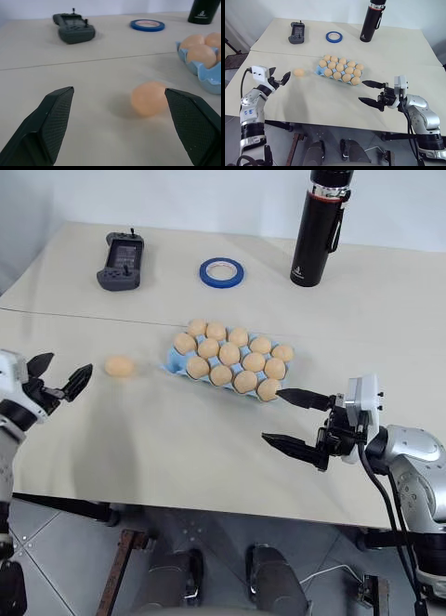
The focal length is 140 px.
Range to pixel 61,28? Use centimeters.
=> The depth of pixel 61,28 is 35.1 cm.
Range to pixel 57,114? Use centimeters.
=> The depth of pixel 57,114 is 7.1 cm.
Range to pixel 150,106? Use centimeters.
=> The depth of pixel 150,106 is 15.0 cm.
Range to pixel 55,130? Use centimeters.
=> The depth of pixel 55,130 is 6.8 cm.
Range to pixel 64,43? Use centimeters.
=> The depth of pixel 64,43 is 35.2 cm.
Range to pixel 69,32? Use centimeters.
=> The depth of pixel 69,32 is 33.7 cm.
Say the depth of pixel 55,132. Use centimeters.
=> From where the picture was taken, pixel 55,132 is about 6.8 cm away.
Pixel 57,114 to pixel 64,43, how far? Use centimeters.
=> The vector from pixel 57,114 to pixel 64,43 has a length of 31.9 cm.
